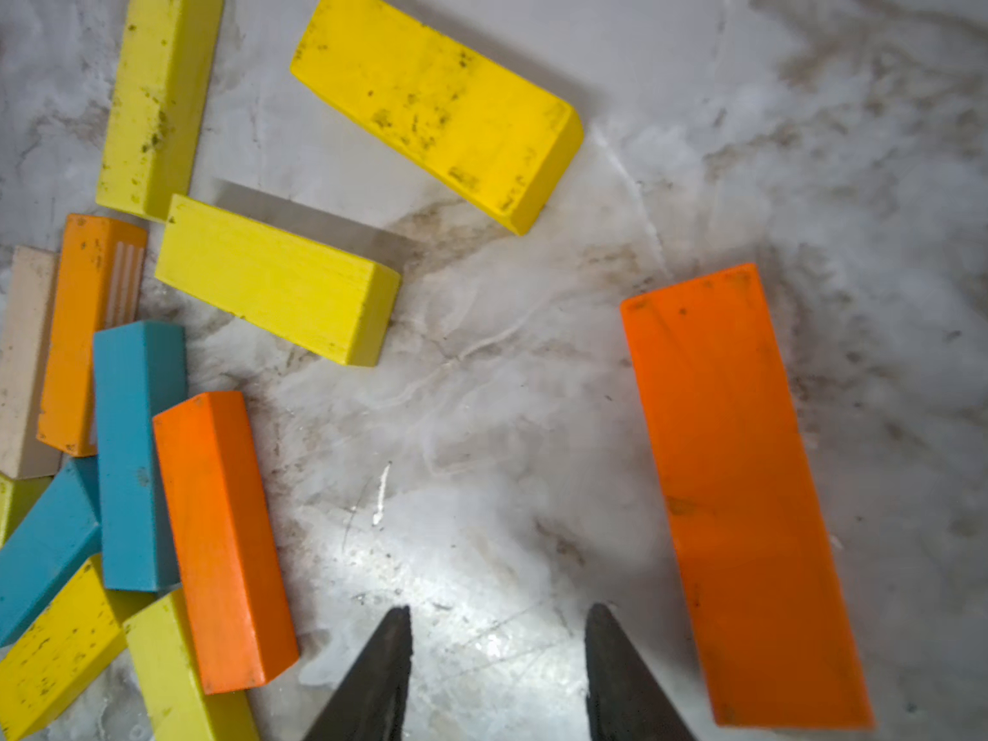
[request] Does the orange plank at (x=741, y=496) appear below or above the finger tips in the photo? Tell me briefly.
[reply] The orange plank at (x=741, y=496) appears above the finger tips in the photo.
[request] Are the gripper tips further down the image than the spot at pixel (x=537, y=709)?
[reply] No.
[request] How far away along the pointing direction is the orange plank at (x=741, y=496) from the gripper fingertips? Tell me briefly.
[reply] 9 millimeters.
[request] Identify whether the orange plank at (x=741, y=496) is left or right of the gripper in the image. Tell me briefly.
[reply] The orange plank at (x=741, y=496)? right.
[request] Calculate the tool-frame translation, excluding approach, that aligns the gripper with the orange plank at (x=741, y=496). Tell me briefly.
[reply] Go 50 millimeters to the right and 28 millimeters up.
